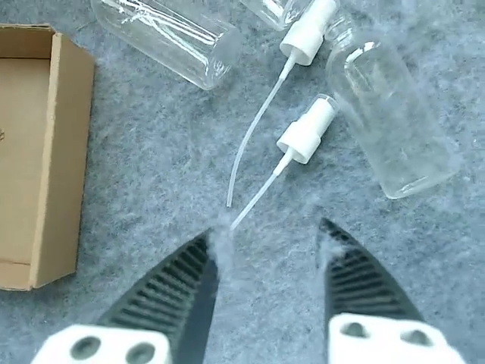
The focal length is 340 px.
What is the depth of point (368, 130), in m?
0.219
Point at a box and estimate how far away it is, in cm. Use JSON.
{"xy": [46, 152], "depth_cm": 21.0}
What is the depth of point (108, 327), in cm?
8.4
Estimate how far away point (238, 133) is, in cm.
23.0
